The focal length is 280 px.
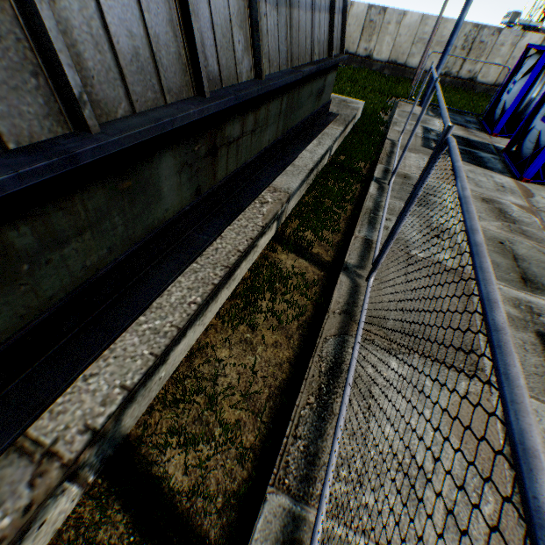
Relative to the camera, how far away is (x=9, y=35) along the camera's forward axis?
1.49 metres

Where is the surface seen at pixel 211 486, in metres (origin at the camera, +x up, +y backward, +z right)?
(-1.83, -2.40, -0.52)

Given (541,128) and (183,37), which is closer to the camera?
(183,37)

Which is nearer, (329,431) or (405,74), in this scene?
(329,431)

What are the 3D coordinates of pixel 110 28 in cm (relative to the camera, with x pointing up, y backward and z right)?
(174, -197, -116)

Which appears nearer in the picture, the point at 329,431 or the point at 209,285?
the point at 329,431

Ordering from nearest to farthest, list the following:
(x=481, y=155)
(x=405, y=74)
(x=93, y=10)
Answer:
(x=93, y=10) < (x=481, y=155) < (x=405, y=74)

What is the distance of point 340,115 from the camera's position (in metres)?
9.10

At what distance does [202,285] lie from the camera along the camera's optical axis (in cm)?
309

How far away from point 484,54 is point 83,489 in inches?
1099

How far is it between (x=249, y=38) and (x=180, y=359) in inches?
160

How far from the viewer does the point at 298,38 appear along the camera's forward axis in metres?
5.09

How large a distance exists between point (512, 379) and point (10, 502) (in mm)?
2631

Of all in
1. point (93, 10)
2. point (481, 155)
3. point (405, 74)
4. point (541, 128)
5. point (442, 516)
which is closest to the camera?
point (93, 10)

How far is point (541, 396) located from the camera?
130 inches

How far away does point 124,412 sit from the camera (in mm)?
2230

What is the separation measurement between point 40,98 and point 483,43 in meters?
26.6

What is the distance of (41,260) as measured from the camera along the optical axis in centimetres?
198

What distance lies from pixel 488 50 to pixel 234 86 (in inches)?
962

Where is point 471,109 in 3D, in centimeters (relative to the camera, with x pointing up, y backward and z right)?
(906, -1566, 1103)

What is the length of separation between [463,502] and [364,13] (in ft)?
88.4

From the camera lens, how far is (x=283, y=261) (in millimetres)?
4607

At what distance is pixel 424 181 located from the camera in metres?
3.04
